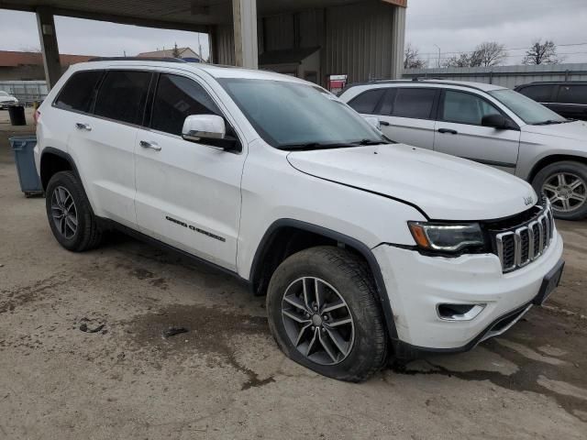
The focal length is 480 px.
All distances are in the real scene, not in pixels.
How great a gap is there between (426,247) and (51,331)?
263cm

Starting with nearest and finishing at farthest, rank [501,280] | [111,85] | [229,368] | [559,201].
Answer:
[501,280] → [229,368] → [111,85] → [559,201]

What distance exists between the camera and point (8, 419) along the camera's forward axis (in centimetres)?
250

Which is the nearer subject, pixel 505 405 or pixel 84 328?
pixel 505 405

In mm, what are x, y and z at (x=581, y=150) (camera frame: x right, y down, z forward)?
(3704, -892, 6223)

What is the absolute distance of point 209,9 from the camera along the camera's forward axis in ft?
55.2

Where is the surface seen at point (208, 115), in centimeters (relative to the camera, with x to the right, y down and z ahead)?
(-57, -70, 322)

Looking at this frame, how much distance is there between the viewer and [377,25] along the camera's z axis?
1558cm

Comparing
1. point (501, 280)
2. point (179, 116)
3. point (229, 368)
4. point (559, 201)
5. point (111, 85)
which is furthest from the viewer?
point (559, 201)

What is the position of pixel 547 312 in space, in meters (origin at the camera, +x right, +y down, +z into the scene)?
(2.02, 0.74, 3.86)

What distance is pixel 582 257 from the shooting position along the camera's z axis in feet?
16.8

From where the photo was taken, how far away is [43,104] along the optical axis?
5.01m

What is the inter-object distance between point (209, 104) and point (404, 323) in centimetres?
201

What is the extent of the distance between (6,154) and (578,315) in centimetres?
1321

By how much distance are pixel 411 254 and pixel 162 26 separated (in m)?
20.2

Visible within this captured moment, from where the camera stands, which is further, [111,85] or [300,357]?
[111,85]

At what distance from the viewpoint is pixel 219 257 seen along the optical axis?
334 cm

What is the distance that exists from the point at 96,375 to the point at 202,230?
3.70 ft

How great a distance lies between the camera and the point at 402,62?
15.2m

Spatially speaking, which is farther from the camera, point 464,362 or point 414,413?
point 464,362

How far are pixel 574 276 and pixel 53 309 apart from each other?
15.1 feet

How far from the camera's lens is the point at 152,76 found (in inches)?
154

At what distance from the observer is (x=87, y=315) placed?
3627 mm
